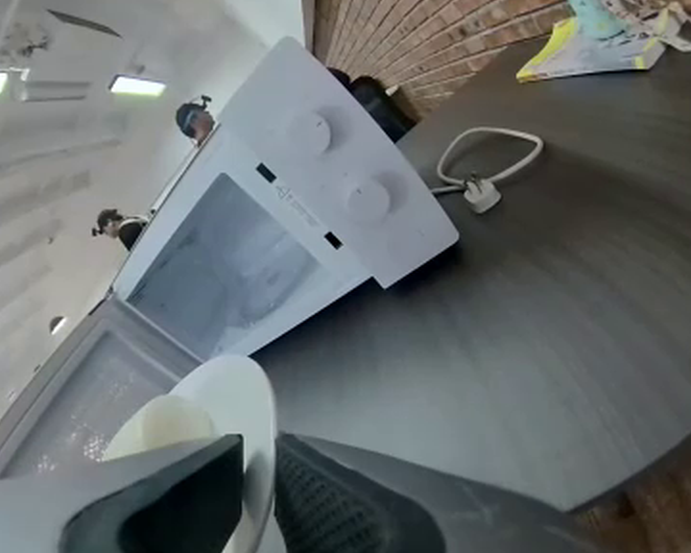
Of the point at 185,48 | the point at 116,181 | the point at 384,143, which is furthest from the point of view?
the point at 116,181

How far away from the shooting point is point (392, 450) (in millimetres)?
202

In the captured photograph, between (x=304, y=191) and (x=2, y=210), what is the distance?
15.433 ft

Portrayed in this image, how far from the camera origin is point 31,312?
10.064ft

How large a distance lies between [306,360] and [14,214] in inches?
193.63

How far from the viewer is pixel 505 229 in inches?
11.42

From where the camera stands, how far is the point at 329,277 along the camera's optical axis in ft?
1.186

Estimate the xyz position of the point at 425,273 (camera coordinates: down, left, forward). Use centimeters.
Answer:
(-0.3, -8.7, 32.7)

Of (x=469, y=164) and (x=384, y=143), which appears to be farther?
(x=469, y=164)

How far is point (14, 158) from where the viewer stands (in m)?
1.808

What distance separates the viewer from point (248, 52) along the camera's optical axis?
355.2 cm

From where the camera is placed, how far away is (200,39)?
3.291m

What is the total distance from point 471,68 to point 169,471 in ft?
4.258

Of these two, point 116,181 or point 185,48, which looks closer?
point 185,48

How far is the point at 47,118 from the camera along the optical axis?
197.6cm

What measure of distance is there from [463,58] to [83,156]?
5.064 m

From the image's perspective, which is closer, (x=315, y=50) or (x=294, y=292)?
(x=294, y=292)

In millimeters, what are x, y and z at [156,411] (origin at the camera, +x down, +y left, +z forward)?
(65, 86, 107)

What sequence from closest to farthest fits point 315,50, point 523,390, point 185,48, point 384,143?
point 523,390
point 384,143
point 315,50
point 185,48

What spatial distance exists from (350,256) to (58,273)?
222.37 inches

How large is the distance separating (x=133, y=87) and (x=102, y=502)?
4.168 m

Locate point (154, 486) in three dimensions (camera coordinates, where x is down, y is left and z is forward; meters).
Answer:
(0.053, 0.044, 0.051)

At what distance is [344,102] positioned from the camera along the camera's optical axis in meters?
0.223
